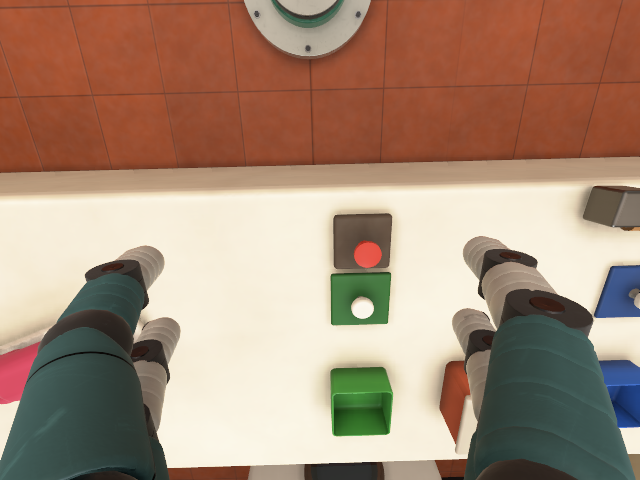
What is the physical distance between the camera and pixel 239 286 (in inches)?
17.96

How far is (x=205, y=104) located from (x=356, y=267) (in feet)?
3.652

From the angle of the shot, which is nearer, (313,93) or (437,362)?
(437,362)

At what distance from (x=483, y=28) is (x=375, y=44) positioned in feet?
1.387

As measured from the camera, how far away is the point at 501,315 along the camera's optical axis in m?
0.079

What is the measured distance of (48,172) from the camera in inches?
48.85

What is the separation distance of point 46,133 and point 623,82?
8.000 feet

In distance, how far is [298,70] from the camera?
1.161m

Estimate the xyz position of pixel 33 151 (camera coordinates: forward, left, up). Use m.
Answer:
(1.252, 1.249, 0.386)

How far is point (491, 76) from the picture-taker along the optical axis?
1178mm

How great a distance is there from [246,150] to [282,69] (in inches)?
14.04

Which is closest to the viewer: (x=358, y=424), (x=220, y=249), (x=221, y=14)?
(x=220, y=249)

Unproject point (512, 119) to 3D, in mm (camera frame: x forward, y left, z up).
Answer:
(1235, -828, 518)

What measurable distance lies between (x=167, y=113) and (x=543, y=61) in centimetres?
155.9

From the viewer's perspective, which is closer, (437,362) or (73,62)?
(437,362)

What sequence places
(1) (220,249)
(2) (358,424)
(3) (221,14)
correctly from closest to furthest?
(1) (220,249) → (2) (358,424) → (3) (221,14)

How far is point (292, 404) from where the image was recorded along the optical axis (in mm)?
543

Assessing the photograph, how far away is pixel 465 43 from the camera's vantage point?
1.138 metres

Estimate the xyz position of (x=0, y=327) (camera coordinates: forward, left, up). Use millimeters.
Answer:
(476, 529, -145)

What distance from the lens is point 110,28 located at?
1.105 m

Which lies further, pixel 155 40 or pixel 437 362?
pixel 155 40

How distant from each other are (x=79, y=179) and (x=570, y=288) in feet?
4.462

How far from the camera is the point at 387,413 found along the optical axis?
0.498 metres
